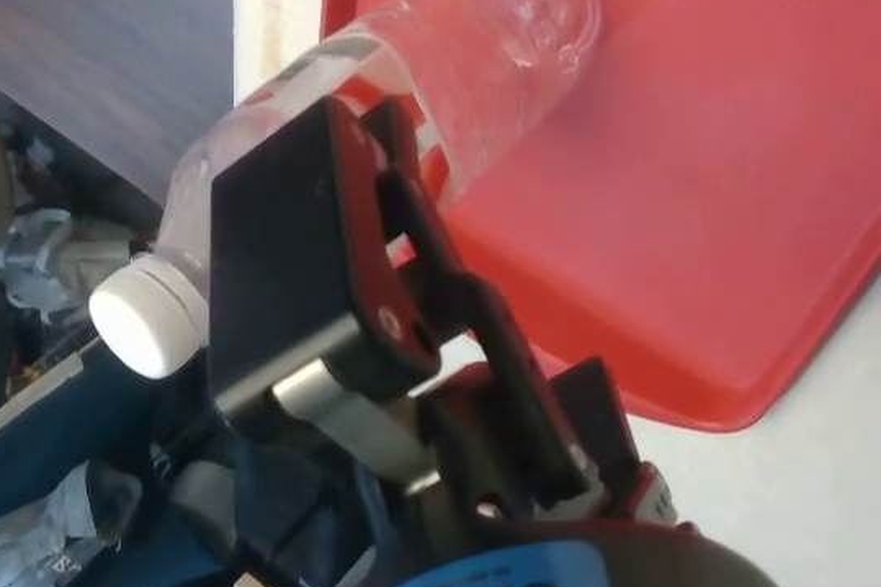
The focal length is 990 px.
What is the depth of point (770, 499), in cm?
49.2
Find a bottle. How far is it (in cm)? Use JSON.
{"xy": [479, 56], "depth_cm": 33.5}
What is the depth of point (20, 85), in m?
0.783
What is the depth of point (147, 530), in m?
2.196
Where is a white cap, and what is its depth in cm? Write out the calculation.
Location: (149, 313)
Endpoints: (111, 276), (192, 357)
Size in the image = √((192 − 111)² + (357 − 276)²) = 115 px
Real size ≈ 3.1 cm
Depth = focal length × real size ÷ size in the image = 990 × 3.1 ÷ 115 = 26.7 cm
